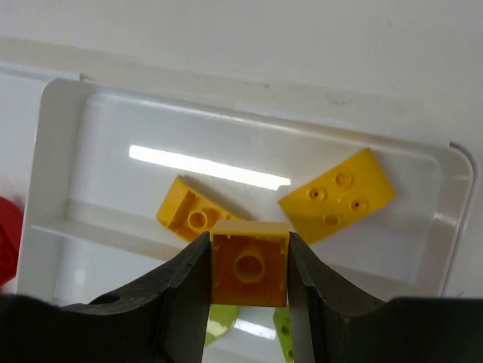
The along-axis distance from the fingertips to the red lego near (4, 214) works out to 64mm.
